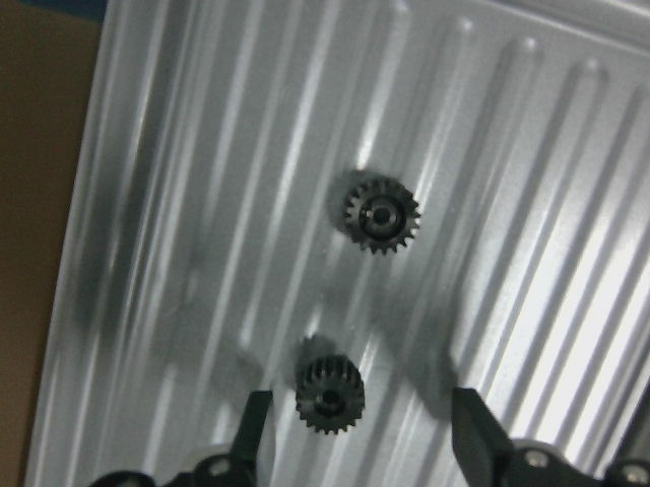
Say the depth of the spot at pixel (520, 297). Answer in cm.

about 14.6 centimetres

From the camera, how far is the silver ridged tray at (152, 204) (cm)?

about 13.9 centimetres

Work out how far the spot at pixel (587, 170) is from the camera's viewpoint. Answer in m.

about 0.138 metres

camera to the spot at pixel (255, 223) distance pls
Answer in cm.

about 14.1 centimetres

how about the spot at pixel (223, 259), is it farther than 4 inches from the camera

yep

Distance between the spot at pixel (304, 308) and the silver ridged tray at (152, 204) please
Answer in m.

about 0.055 metres

